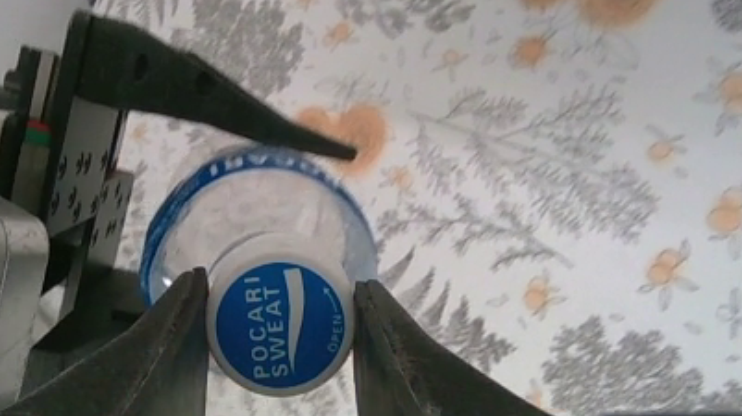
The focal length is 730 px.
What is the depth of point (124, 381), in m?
0.09
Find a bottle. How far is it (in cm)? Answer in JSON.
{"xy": [282, 243], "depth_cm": 13.7}
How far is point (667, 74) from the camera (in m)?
0.35
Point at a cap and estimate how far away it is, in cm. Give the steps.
Position in the image: (282, 294)
Edge pixels: (280, 233), (280, 396)
Size in pixels = 396 - 233 = 163 px
True size ~ 3.1 cm
Distance from the camera = focal length * true size / size in pixels = 730 * 3.1 / 163 = 13.9 cm
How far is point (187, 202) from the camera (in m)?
0.19
